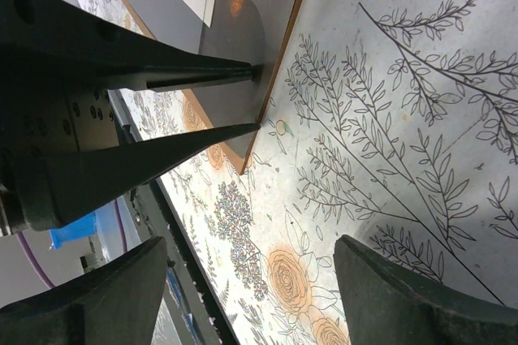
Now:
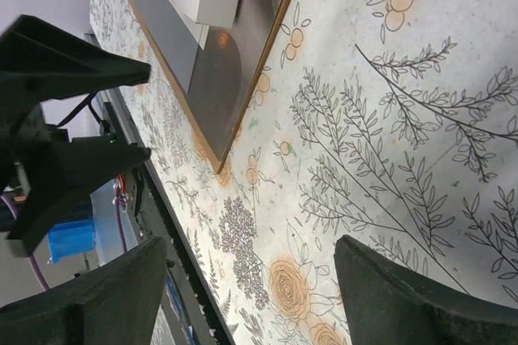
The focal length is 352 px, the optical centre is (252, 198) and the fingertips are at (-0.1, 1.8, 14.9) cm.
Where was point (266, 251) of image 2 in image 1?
[264, 239]
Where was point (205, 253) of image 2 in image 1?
[201, 240]
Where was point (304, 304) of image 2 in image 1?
[305, 297]
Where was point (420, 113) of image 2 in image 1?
[438, 82]
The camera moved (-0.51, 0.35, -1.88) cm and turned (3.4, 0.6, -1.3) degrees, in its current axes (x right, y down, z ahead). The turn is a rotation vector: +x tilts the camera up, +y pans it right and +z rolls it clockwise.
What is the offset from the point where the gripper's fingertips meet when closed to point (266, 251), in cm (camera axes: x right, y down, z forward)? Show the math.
Same point in image 1: (264, 239)
Lens distortion: small
With the camera's turn undone = (264, 239) rotated by (-3.4, -0.6, 1.3) degrees = (259, 261)
Parallax in y = 261 - 251 = 10 px
Pixels from centre = 261 - 198 = 63 px
Depth = (focal length * move down - pixels from centre * move ahead) / parallax = (352 * 0.35 - 63 * (-1.88)) / 10 = (123.2 - (-118.44)) / 10 = 241.64 / 10 = 24.2 cm
Right of the camera = (x - centre x) * depth / focal length = (266 - 252) * 24.2 / 352 = 1.0 cm
Down from the camera = (y - centre y) * depth / focal length = (251 - 198) * 24.2 / 352 = 3.6 cm
From the fingertips = (right, down, depth) - fingertips = (1.0, 3.6, 24.2) - (-0.1, 1.8, 14.9) = (1.1, 1.8, 9.3) cm
If I closed now, would that point be between the fingertips? no
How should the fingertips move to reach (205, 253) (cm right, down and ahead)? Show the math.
Same point in image 1: (201, 240)
Lens distortion: small
With the camera's turn undone = (201, 240) rotated by (-3.4, -0.6, 1.3) degrees = (196, 260)
Parallax in x = 196 - 205 = -9 px, too small to triangulate
Estimated depth ~ 32.4 cm
Right of the camera = (x - centre x) * depth / focal length = (205 - 252) * 32.4 / 352 = -4.3 cm
Down from the camera = (y - centre y) * depth / focal length = (253 - 198) * 32.4 / 352 = 5.1 cm
From the fingertips = (right, down, depth) - fingertips = (-4.3, 5.1, 32.4) - (-0.1, 1.8, 14.9) = (-4.2, 3.3, 17.5) cm
If I closed now, would that point be between the fingertips? no
